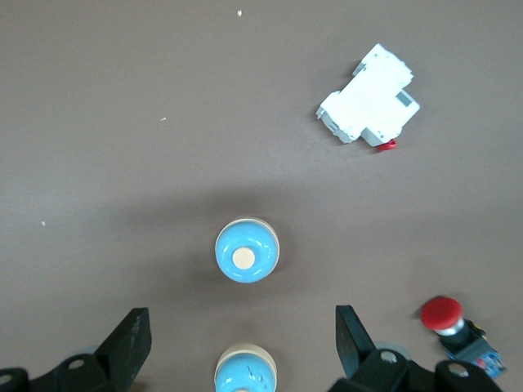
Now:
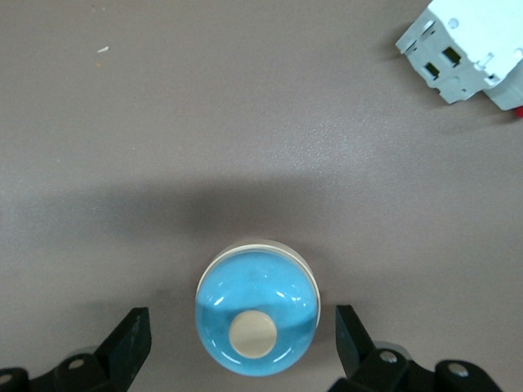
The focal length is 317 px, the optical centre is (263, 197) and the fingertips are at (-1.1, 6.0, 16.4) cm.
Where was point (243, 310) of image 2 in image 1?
[239, 248]
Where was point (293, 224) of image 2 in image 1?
[265, 209]
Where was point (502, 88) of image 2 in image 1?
[366, 137]
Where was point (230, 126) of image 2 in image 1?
[231, 158]
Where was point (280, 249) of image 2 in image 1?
[258, 221]
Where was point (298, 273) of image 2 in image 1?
[267, 232]
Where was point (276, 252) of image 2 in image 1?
[256, 222]
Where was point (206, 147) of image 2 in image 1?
[218, 169]
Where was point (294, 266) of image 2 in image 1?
[265, 229]
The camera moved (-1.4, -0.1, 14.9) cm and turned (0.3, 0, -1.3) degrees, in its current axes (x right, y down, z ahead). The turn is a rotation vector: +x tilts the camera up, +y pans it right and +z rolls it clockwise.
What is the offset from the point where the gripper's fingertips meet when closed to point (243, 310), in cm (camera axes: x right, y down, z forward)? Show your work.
In image 1: (239, 248)
Lens distortion: small
With the camera's turn undone = (239, 248) rotated by (-0.3, 0, 1.3) degrees = (238, 249)
Parallax in y = 249 - 310 = -61 px
Pixels from centre = 249 - 197 = 52 px
Depth = (focal length · move down - pixels from centre · move ahead) / parallax = (317 · (-0.1) - 52 · 14.9) / (-61) = (-31.7 - 774.8) / (-61) = -806.5 / (-61) = 13.2 cm
Right of the camera = (x - centre x) · depth / focal length = (243 - 263) · 13.2 / 317 = -0.8 cm
Down from the camera = (y - centre y) · depth / focal length = (310 - 197) · 13.2 / 317 = 4.7 cm
From the fingertips = (right, down, depth) - fingertips = (-0.8, 4.7, 13.2) - (-1.1, 6.0, 16.4) = (0.3, -1.3, -3.2) cm
Between the fingers? maybe
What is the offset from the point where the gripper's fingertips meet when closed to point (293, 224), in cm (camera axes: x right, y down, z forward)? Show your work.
In image 1: (265, 209)
Lens distortion: small
With the camera's turn undone = (265, 209) rotated by (-0.3, 0, 1.3) degrees = (265, 211)
Parallax in x = 265 - 293 = -28 px
Pixels from centre = 265 - 263 = 2 px
Depth = (focal length · move right - pixels from centre · move ahead) / parallax = (317 · (-1.4) - 2 · 14.9) / (-28) = (-443.8 - 29.8) / (-28) = -473.6 / (-28) = 16.9 cm
Right of the camera = (x - centre x) · depth / focal length = (293 - 263) · 16.9 / 317 = 1.6 cm
Down from the camera = (y - centre y) · depth / focal length = (224 - 197) · 16.9 / 317 = 1.4 cm
From the fingertips = (right, down, depth) - fingertips = (1.6, 1.4, 16.9) - (-1.1, 6.0, 16.4) = (2.7, -4.6, 0.5) cm
Between the fingers? no
